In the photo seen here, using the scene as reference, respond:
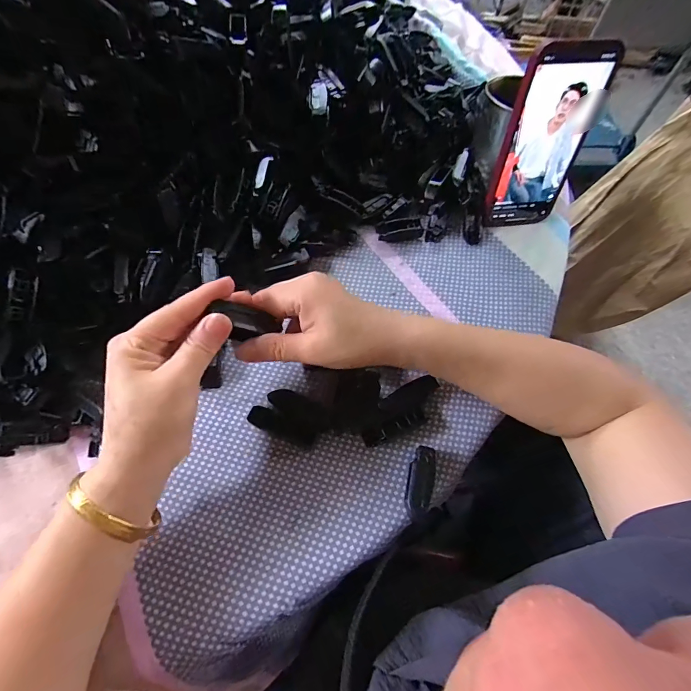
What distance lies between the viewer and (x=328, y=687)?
44.5cm

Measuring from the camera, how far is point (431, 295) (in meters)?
0.371

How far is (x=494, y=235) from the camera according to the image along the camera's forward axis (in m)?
0.409

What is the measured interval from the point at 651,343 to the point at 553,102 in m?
1.380

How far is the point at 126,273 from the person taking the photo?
12.10 inches

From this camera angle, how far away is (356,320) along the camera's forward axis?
9.92 inches

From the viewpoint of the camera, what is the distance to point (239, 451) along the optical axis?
0.992ft

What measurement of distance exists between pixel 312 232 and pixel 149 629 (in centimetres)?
34.2

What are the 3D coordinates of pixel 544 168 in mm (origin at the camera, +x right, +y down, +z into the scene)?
(196, -174, 373)

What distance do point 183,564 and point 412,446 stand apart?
0.188 meters

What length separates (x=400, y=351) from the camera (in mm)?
261

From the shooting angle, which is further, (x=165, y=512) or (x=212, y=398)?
(x=212, y=398)

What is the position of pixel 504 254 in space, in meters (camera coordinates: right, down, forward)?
(0.168, -0.096, 0.399)

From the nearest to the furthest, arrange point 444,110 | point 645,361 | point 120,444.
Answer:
point 120,444 < point 444,110 < point 645,361

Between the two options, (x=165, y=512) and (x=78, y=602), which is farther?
(x=165, y=512)

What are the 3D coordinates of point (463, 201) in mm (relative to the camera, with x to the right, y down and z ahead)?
(123, -150, 393)

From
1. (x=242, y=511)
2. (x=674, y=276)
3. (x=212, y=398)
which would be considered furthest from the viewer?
(x=674, y=276)

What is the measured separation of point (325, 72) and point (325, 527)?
1.373ft

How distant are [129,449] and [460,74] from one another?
60.3 cm

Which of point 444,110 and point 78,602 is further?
point 444,110

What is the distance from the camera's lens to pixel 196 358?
0.231 meters

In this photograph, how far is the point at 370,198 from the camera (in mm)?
404

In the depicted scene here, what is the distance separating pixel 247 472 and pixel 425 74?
0.514m
